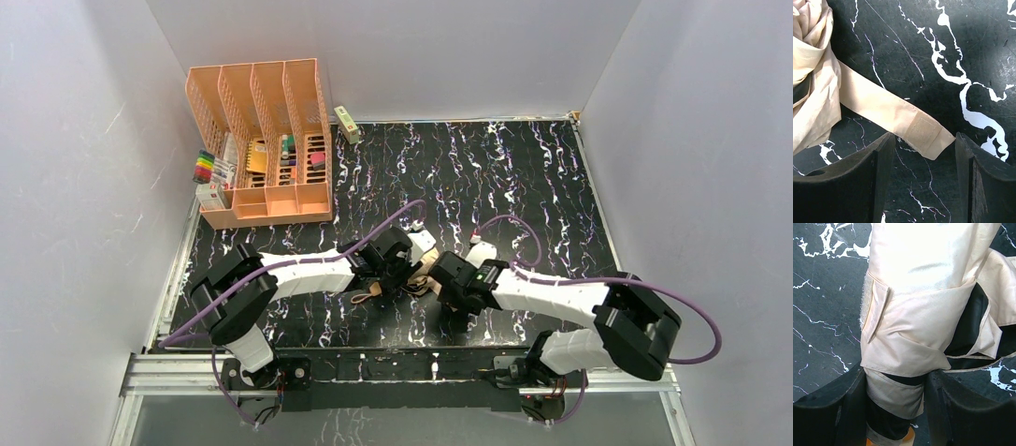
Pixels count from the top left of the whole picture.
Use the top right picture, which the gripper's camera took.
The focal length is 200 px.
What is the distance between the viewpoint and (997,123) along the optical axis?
0.134 meters

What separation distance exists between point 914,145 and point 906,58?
0.219 feet

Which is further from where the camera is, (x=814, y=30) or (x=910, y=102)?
(x=910, y=102)

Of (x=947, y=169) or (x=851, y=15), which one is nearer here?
(x=851, y=15)

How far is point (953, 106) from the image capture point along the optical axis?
139 mm

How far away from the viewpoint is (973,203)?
78 millimetres

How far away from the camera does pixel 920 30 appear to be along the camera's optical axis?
0.125m

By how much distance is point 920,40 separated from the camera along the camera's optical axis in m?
0.127

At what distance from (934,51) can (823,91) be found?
0.073 meters

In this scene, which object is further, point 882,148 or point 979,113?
point 979,113

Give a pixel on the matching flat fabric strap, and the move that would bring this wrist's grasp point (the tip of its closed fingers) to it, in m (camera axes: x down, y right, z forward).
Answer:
(877, 109), offset (-0.021, -0.034, 0.006)

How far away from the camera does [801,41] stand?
0.113 metres

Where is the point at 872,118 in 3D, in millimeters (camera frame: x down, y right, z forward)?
(5, -24, 159)

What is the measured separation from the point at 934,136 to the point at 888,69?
59 mm

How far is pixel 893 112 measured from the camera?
5.99 inches

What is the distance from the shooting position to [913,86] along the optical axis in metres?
0.141

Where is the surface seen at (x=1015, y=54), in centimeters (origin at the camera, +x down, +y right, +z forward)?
(-3.5, 6.7, 11.4)
